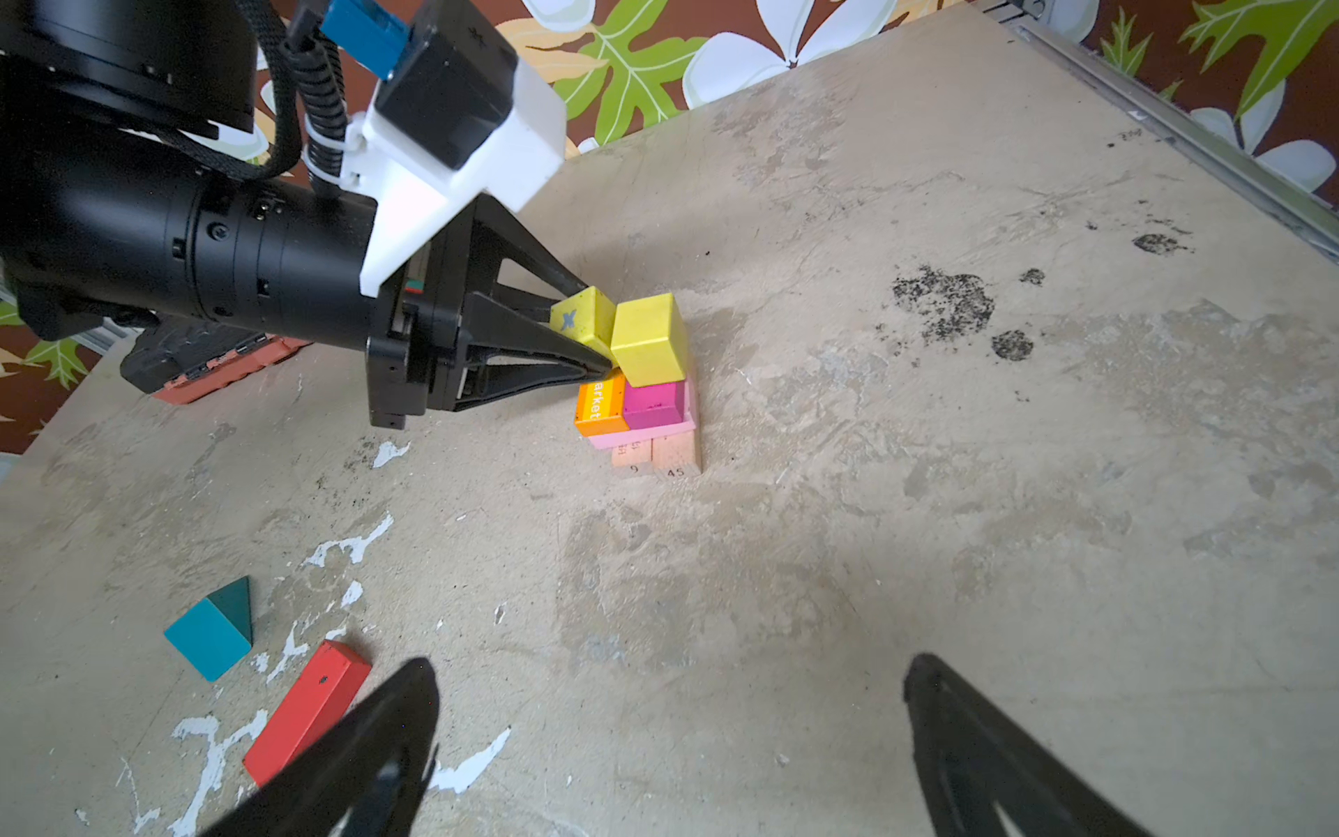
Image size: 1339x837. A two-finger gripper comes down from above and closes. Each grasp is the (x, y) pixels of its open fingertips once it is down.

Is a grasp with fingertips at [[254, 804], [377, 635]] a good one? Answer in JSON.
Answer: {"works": true}

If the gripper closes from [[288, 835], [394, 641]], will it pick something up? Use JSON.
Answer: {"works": false, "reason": "slips"}

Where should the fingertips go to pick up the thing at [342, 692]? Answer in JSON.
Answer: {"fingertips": [[272, 804], [356, 630]]}

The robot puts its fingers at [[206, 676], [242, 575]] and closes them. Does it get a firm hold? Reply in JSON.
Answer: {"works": false, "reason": "slips"}

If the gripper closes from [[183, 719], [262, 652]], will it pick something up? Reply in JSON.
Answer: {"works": false, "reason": "misses"}

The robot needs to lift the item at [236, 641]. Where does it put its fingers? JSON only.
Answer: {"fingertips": [[173, 663], [272, 592]]}

